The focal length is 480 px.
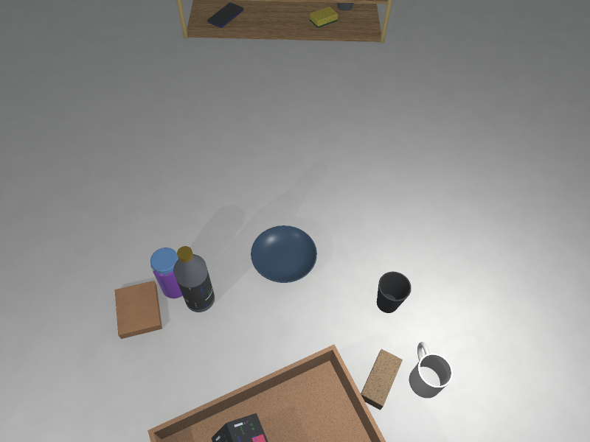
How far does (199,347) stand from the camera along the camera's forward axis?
3.502 ft

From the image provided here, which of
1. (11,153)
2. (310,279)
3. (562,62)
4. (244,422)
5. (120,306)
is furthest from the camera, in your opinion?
(562,62)

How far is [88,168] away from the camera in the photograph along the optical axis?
1.349 m

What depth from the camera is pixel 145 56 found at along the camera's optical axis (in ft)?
5.351

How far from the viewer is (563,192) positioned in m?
1.339

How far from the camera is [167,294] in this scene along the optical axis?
1.109 meters

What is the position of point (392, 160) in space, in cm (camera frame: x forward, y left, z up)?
(139.0, -28.6, 17.6)

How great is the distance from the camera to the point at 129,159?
1.371m

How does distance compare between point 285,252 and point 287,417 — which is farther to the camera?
point 285,252

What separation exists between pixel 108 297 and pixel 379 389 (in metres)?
0.657

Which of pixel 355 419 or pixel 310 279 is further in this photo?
pixel 310 279

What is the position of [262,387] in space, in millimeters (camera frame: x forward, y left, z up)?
(984, 66, -344)

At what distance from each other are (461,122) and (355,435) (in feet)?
3.245

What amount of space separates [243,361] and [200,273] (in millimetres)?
225

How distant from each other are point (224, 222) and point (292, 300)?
11.19 inches

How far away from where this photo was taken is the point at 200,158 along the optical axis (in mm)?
1378

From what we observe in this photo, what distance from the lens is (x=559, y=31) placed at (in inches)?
69.51

